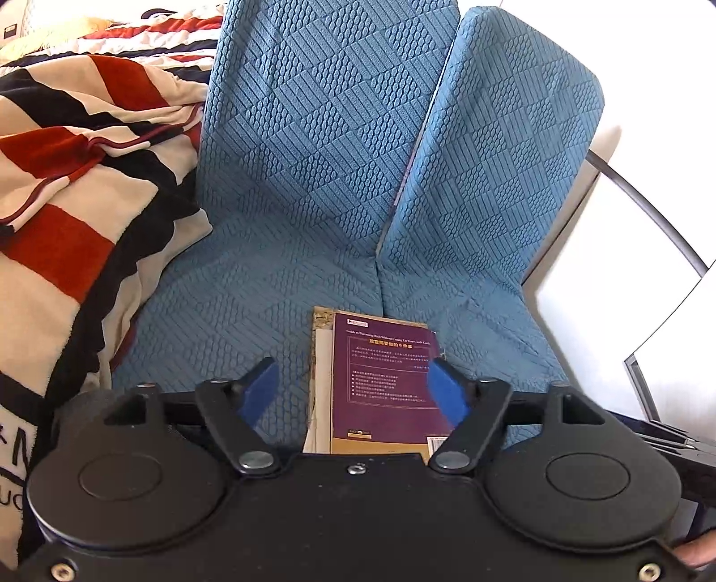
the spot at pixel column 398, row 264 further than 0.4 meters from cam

Yes

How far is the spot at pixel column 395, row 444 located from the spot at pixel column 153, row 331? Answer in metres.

Looks like 0.337 meters.

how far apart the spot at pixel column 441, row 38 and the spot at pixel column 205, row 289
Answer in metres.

Around 0.532 meters, point to point.

